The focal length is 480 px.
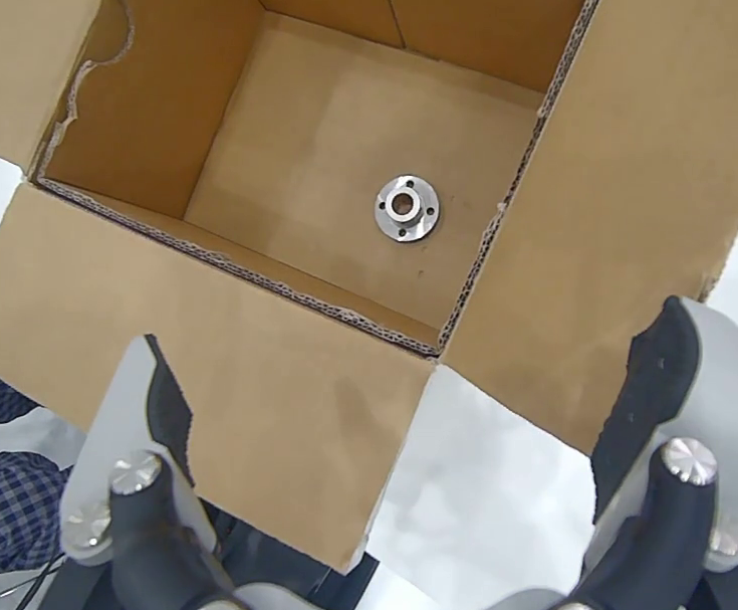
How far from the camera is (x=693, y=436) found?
0.246ft

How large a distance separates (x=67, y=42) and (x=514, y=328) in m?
0.338

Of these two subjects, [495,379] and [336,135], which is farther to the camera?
[336,135]

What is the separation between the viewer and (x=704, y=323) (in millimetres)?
86

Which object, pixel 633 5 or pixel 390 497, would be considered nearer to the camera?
pixel 633 5

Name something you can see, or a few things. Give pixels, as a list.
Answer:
- metal ring (405, 208)

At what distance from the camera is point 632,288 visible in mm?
163

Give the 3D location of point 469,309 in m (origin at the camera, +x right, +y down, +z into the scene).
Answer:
(0.051, 0.002, 0.252)

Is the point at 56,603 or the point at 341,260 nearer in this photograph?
the point at 56,603

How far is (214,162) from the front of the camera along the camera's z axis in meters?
0.470

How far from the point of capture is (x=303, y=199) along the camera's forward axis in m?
0.445

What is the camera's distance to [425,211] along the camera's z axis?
0.406 metres

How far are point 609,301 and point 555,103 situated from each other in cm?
12.9

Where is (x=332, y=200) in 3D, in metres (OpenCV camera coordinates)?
(-0.036, -0.094, 0.437)

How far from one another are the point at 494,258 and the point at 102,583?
0.688 feet

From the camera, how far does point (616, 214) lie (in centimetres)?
18.0

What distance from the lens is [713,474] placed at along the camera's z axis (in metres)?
0.068

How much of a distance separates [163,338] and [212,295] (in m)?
0.038
